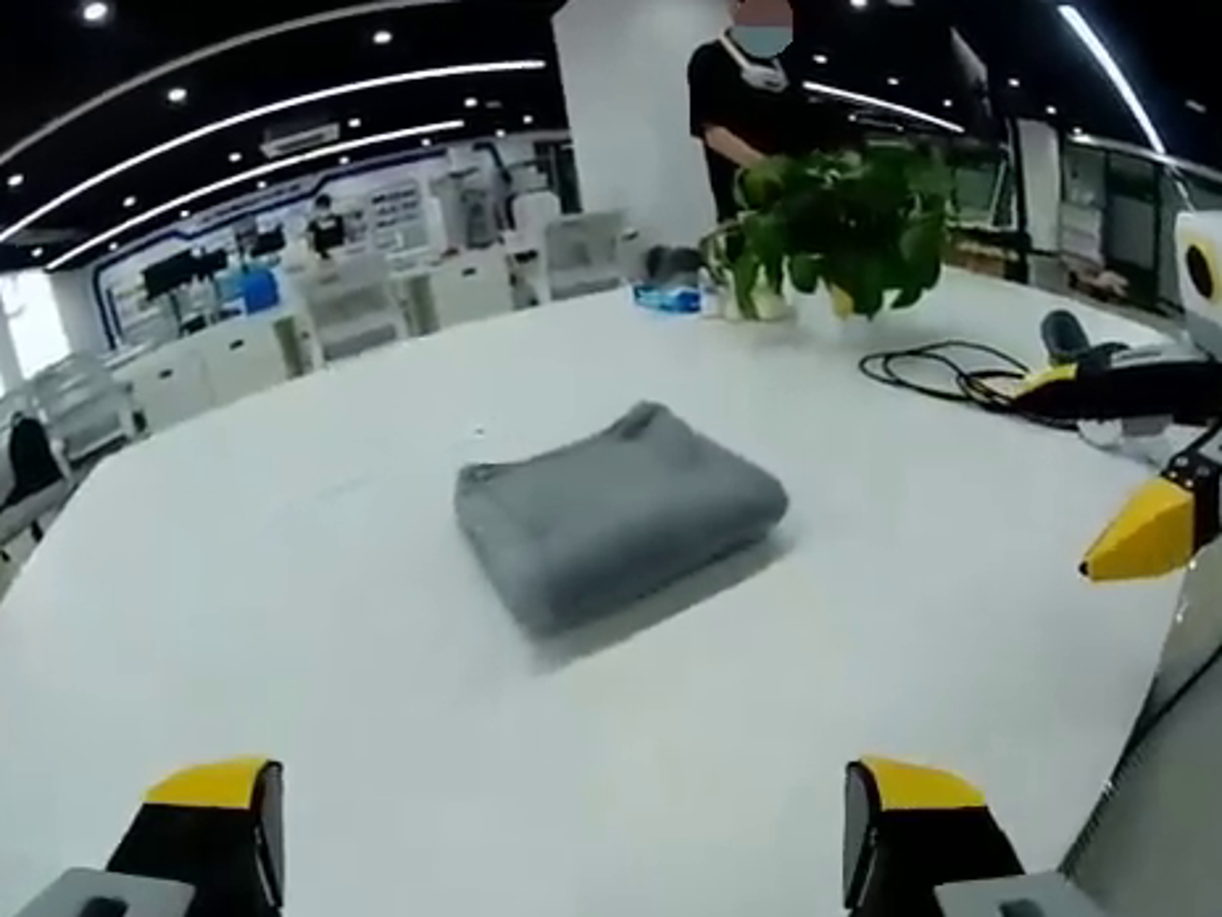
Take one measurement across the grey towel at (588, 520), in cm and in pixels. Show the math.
Real size ≈ 18.6 cm
Opposite edges: (482, 560), (746, 461)
Size in pixels = √((746 − 482)² + (560 − 461)²) = 282 px
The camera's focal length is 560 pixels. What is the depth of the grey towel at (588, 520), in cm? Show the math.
Depth = focal length × real size / size in pixels = 560 × 18.6 / 282 = 36.9 cm
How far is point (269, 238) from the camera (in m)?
4.855
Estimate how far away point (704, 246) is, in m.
0.820
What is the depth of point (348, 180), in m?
4.951
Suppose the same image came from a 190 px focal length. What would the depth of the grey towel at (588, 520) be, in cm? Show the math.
Depth = focal length × real size / size in pixels = 190 × 18.6 / 282 = 12.5 cm
